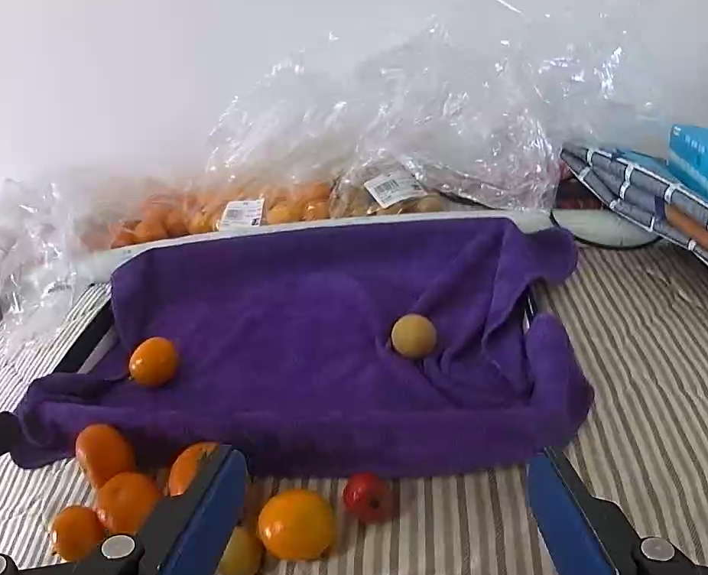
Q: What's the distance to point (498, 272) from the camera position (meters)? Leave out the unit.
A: 0.316
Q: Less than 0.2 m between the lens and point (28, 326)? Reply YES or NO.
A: NO
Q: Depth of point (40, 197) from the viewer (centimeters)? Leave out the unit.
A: 37.8
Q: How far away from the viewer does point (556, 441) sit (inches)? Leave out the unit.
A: 7.9
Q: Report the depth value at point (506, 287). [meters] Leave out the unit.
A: 0.294
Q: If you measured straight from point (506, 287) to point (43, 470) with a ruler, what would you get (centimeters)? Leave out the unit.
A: 34.1
